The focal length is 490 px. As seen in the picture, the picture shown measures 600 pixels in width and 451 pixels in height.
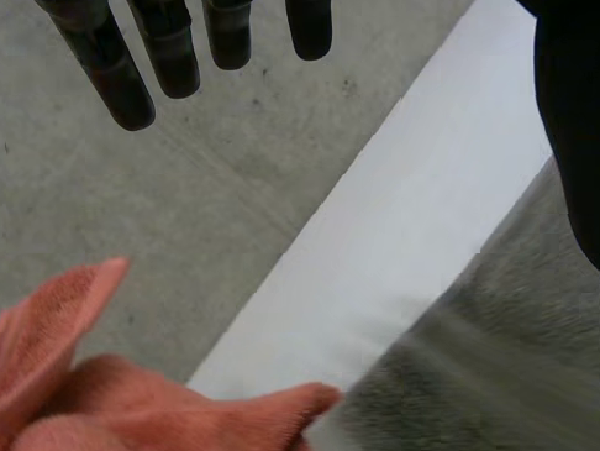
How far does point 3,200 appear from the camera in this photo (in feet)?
1.733

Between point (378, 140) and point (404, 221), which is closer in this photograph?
point (404, 221)

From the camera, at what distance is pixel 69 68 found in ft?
1.817

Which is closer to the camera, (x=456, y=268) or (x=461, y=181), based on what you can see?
(x=456, y=268)

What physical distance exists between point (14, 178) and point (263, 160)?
0.922 feet

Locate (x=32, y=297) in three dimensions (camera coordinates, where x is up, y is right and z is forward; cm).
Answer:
(-3.9, -14.5, 26.8)

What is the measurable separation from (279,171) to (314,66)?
15.3 centimetres

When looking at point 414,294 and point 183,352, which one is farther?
point 183,352

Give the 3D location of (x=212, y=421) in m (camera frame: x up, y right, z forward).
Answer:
(-0.093, -0.041, 0.228)

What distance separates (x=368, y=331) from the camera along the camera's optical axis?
0.340 metres

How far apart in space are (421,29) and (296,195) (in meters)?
0.328

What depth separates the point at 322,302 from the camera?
434mm

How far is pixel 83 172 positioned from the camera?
55.7 cm

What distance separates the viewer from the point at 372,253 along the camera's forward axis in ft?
1.377

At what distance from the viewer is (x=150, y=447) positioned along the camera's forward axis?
8.63 inches

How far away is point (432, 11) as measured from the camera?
737 millimetres

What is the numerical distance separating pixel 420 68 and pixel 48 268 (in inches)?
22.40

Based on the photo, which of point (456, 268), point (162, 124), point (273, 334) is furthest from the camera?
point (162, 124)

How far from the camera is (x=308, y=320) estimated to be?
1.415 ft

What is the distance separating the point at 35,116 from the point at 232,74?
0.754 ft

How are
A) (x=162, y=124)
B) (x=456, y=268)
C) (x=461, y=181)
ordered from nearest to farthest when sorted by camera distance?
(x=456, y=268), (x=461, y=181), (x=162, y=124)

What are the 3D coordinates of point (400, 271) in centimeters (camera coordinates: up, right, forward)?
(-3.5, 7.6, 36.2)

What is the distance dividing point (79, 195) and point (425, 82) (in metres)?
0.464
